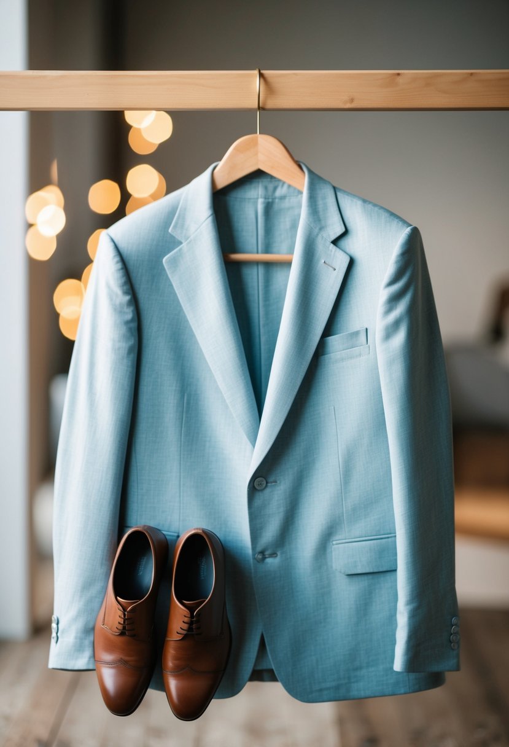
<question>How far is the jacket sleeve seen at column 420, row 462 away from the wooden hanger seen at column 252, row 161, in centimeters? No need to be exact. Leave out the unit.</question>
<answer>49</answer>
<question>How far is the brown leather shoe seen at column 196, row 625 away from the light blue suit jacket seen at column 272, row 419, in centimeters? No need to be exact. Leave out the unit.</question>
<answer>30</answer>
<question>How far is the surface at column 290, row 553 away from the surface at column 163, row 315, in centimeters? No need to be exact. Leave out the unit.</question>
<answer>39</answer>
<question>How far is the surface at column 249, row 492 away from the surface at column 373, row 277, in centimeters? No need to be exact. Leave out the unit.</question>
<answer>35</answer>
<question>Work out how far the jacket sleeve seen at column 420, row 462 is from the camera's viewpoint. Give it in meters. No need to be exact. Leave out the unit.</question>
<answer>1.33</answer>
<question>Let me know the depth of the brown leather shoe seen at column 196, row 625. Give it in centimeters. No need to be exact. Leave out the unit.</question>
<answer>127</answer>
